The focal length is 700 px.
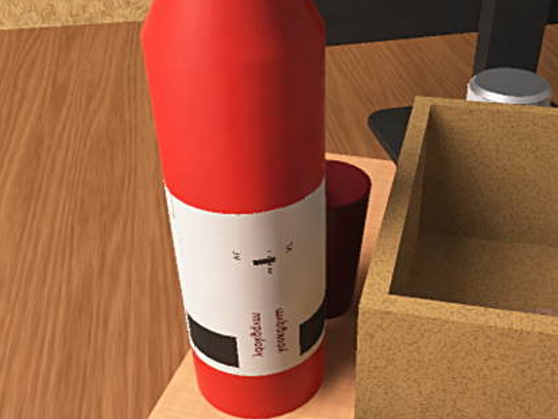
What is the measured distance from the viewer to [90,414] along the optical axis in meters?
0.447

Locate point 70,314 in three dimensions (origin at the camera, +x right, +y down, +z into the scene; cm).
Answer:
(-15.6, 8.0, 53.2)

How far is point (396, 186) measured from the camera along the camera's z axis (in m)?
0.439

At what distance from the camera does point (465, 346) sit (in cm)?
33.9

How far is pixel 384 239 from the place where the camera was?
0.392 meters

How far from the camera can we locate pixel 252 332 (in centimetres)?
39.6

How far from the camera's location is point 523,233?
576 millimetres

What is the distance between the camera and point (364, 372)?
1.201 ft

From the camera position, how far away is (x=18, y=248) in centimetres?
60.9

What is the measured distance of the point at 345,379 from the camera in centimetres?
46.2
